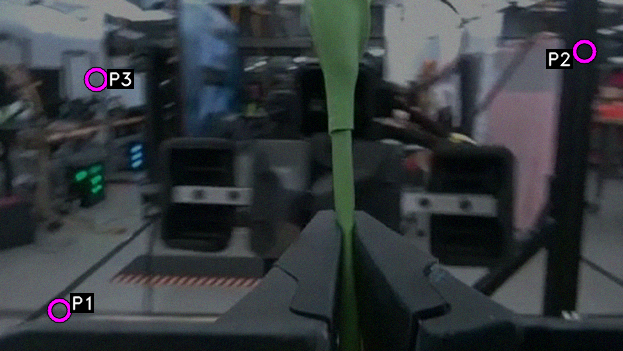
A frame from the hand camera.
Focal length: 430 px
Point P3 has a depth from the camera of 16.7 feet.
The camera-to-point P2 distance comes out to 1.8 feet.
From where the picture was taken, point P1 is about 8.3 feet away.
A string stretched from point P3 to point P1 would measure 11.1 feet.
